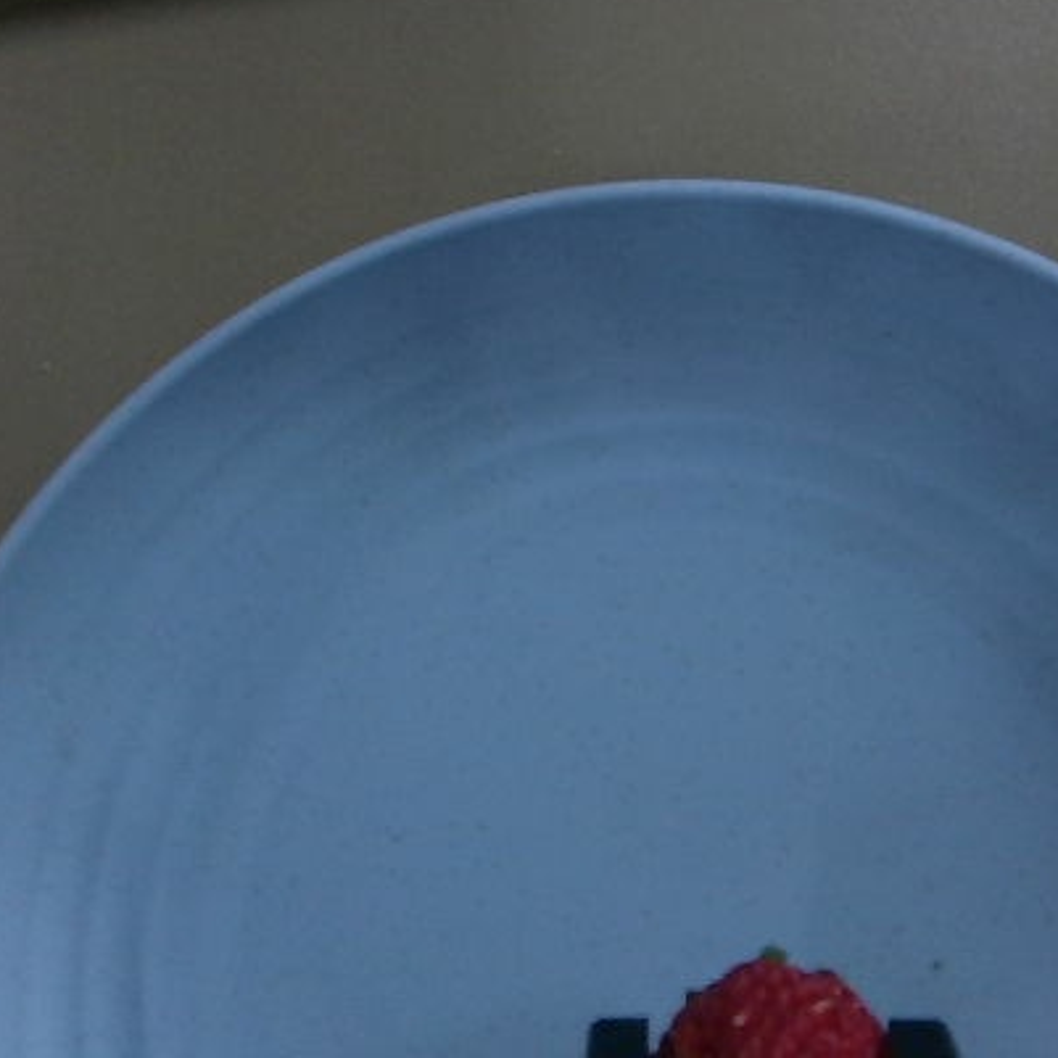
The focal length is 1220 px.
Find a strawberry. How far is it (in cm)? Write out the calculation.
Position in the image: (774, 1006)
Edge pixels: (687, 1003), (864, 1003)
Span in the image = 864 - 687 = 177 px
True span ≈ 2.2 cm
Distance = focal length × true span / span in the image = 1220 × 2.2 / 177 = 15.2 cm
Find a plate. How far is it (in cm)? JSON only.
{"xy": [634, 584], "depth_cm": 18.6}
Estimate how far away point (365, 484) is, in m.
0.186
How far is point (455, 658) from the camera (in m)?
0.187
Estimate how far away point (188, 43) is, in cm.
21.7
